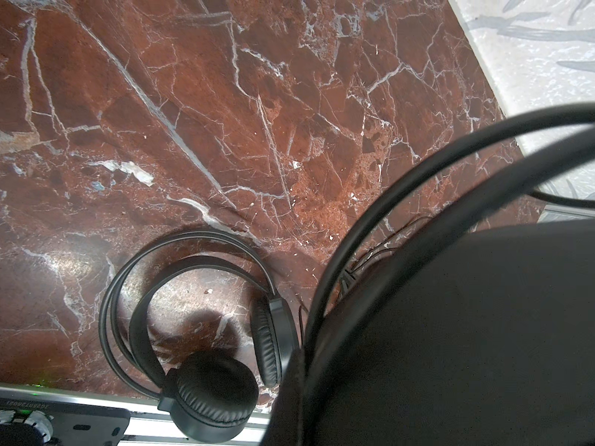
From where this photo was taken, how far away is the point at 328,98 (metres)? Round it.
Somewhere near 0.35 meters.
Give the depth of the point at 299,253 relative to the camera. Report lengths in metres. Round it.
Its depth is about 0.38 meters.
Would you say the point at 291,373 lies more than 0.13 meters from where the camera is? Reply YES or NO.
NO
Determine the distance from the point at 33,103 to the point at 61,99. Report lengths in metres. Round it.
Close to 0.02 meters.
